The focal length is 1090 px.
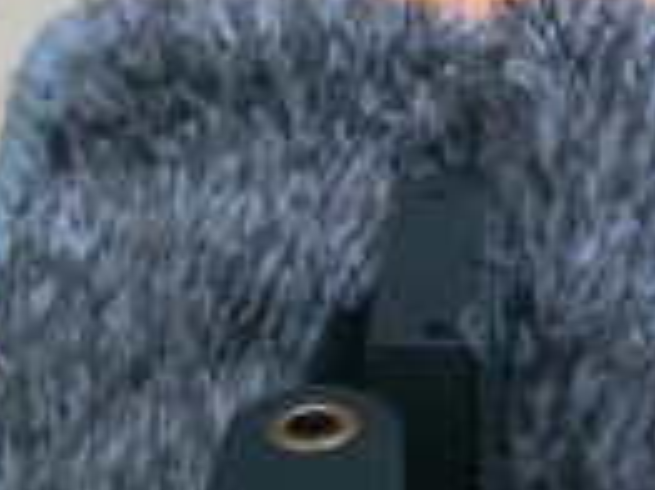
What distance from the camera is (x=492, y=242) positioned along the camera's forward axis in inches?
3.64

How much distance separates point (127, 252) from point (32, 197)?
13 millimetres

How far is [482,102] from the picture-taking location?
108 millimetres

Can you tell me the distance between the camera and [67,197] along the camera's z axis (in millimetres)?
120

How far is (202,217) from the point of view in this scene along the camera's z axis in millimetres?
116

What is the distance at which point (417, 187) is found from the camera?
0.10 meters

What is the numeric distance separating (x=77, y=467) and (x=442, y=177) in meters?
0.04

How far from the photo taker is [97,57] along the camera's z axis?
0.383 ft

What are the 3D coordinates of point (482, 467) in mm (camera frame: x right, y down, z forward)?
(12, 17, 83)

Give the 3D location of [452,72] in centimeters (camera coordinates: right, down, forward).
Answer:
(1.3, -1.8, 11.2)

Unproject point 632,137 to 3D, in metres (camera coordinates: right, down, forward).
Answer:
(0.028, -0.010, 0.098)

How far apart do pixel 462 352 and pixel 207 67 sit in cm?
5.3

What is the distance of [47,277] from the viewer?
117 millimetres

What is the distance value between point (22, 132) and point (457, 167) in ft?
0.15

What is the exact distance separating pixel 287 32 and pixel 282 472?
0.06 m

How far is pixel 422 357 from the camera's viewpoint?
0.248ft

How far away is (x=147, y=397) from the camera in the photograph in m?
0.11
